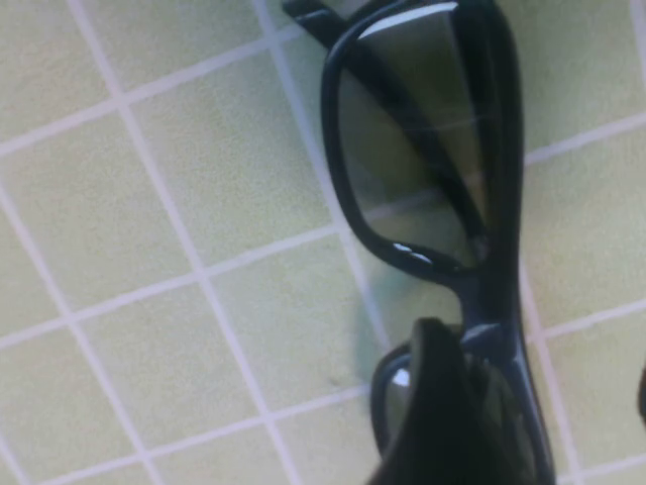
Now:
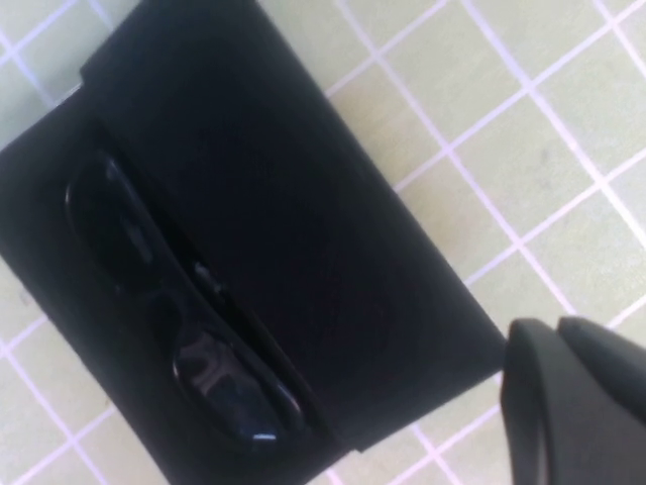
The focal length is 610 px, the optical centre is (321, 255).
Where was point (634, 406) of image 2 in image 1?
on the gripper
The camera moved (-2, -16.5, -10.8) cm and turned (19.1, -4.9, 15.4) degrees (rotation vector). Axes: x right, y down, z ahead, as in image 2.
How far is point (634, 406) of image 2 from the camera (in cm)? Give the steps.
In image 1: it moves with the camera, so can't triangulate
Estimated depth ≈ 8.6 cm
